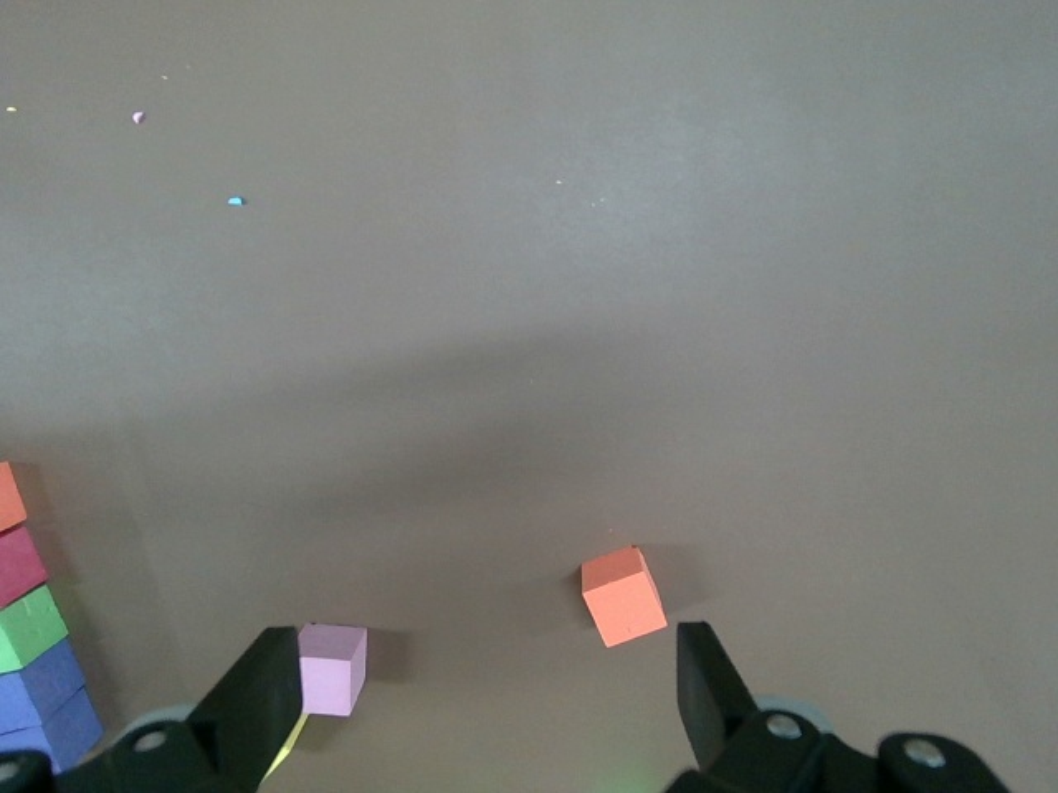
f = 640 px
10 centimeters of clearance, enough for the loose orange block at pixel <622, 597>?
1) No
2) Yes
2
